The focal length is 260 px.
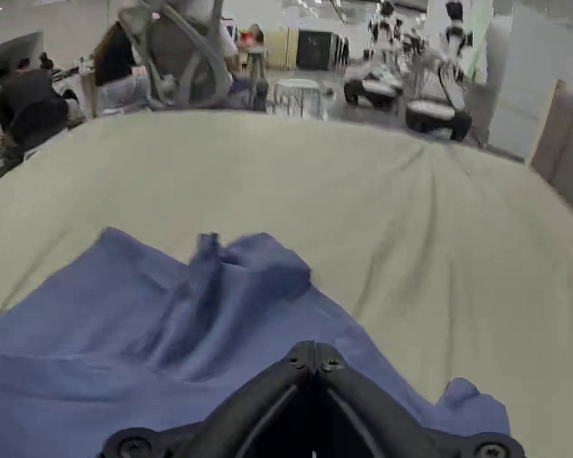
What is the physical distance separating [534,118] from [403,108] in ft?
5.54

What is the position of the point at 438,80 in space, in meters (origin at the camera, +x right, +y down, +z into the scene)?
(1.677, -1.722, 2.288)

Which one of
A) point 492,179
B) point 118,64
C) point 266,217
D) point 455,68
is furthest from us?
point 455,68

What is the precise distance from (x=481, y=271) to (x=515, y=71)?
283.6 cm

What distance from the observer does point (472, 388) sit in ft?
0.54

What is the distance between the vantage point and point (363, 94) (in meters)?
2.95

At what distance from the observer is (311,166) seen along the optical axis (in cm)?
50.5

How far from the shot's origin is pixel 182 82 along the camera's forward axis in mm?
969

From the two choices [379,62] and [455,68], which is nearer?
[455,68]

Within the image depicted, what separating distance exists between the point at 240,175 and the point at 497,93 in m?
2.90

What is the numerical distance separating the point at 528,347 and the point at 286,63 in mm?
7217

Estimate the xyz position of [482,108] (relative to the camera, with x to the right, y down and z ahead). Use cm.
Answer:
(218.2, -140.2, 214.2)

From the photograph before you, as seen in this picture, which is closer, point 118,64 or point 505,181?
point 505,181

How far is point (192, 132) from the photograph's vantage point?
0.67m

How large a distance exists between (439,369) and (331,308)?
12.3cm

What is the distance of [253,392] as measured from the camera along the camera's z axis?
72 mm

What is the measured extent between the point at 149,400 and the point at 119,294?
12.8cm

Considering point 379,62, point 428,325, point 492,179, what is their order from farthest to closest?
point 379,62 → point 492,179 → point 428,325

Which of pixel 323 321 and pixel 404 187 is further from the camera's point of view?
pixel 404 187

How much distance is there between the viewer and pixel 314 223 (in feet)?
1.19

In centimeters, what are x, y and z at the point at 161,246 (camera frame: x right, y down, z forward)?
(-16.6, 2.3, 32.1)

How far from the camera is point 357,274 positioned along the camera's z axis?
287 mm

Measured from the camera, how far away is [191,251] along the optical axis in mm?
315
